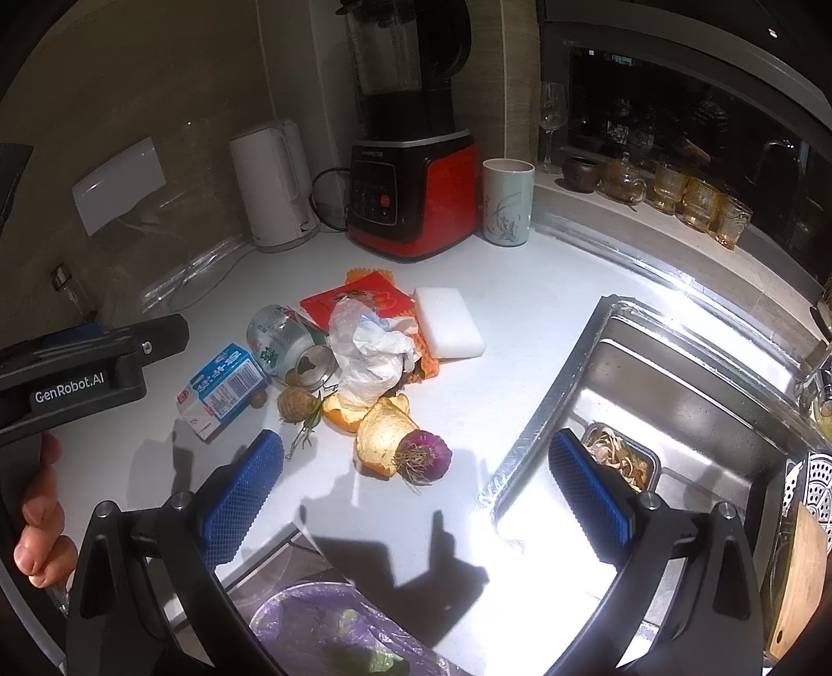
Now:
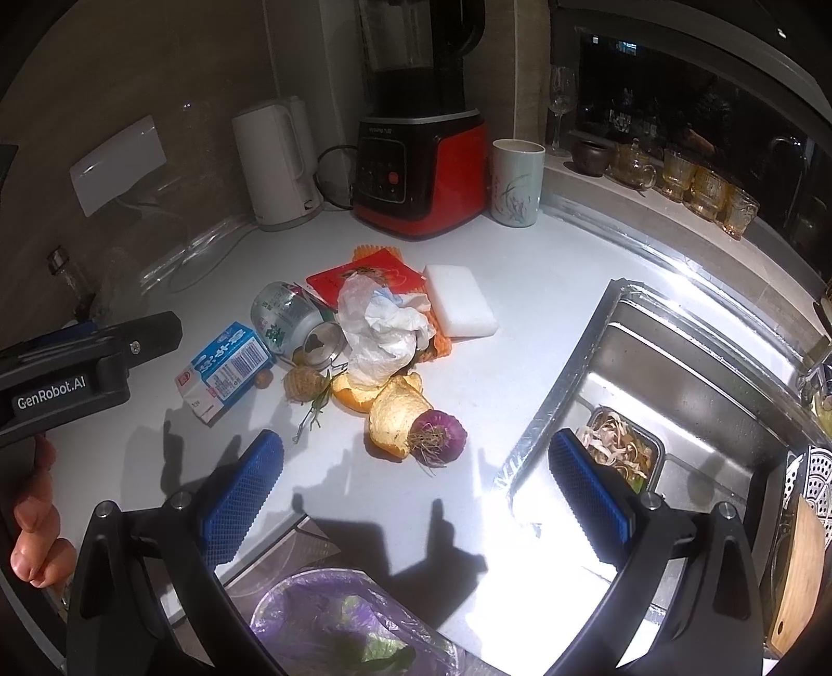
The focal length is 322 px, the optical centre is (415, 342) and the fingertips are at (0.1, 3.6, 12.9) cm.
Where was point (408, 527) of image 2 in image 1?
[399, 542]
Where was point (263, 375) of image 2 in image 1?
[258, 395]
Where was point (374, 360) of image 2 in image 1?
[362, 382]
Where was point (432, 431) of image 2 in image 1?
[417, 451]
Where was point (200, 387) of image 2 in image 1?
[198, 406]
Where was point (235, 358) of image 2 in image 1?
[231, 378]
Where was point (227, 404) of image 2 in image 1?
[224, 422]
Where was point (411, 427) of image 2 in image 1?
[398, 446]
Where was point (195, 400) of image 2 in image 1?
[193, 417]
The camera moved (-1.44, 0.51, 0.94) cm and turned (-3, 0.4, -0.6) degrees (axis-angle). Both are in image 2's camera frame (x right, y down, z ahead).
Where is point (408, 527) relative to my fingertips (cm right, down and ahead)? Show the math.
In image 1: (399, 542)
Lens distortion: too large to triangulate
Depth by eye ≈ 22.6 cm
Right of the camera ≈ -0.5 cm
Down from the camera ≈ 14.8 cm
Offset = (right, down, depth) − fingertips = (-0.5, 14.8, 22.6) − (0.1, 3.6, 12.9) = (-0.6, 11.2, 9.7) cm
Between the fingers? no
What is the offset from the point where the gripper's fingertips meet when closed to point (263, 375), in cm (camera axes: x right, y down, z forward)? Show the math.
In image 1: (258, 395)
Lens distortion: small
Without the rotation = (258, 395) rotated by (3, -0.4, 0.6) degrees = (256, 376)
Shift in x = 256 − 263 = -7 px, too small to triangulate
Depth by eye ≈ 32.2 cm
Right of the camera ≈ -16.5 cm
Down from the camera ≈ 3.6 cm
Offset = (right, down, depth) − fingertips = (-16.5, 3.6, 32.2) − (0.1, 3.6, 12.9) = (-16.6, 0.0, 19.3) cm
Between the fingers? no
